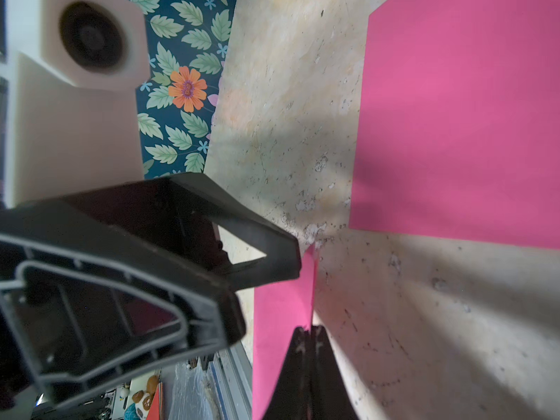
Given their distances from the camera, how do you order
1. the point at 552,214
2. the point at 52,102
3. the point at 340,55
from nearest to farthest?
the point at 552,214 → the point at 52,102 → the point at 340,55

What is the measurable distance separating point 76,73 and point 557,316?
0.578 feet

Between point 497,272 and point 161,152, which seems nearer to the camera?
point 497,272

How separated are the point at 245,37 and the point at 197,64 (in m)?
0.224

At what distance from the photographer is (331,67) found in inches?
7.61

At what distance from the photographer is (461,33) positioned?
101 mm

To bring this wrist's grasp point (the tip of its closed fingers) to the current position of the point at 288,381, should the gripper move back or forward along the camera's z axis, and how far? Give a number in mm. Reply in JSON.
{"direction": "back", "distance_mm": 26}

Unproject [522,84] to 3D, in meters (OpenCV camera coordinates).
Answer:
(0.091, -0.044, 0.079)

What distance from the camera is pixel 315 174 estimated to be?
0.193m

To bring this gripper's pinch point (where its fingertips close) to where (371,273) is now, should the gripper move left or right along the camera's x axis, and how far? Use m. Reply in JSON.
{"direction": "right", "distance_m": 0.043}

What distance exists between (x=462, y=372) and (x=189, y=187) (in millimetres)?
139

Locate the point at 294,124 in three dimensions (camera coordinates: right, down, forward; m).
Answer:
(0.016, -0.081, 0.237)

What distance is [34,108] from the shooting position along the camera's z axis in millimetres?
93

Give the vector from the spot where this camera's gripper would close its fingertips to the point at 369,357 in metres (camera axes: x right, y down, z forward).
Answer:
(0.039, 0.027, 0.030)

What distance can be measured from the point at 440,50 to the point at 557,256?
99mm

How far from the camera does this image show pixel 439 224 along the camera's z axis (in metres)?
0.100

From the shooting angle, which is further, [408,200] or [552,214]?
[408,200]

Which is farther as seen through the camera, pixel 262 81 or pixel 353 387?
pixel 262 81

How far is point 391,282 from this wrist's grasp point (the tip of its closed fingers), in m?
0.056

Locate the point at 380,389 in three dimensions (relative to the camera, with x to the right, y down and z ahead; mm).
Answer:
(52, 86, 118)

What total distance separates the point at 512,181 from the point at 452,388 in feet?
0.262

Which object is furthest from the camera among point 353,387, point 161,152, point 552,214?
point 161,152

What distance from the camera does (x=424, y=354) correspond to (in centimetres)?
10.1

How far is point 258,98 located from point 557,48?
321 mm

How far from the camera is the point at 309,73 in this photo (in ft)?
0.737

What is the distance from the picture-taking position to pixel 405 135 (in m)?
0.120

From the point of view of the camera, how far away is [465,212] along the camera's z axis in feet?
0.298
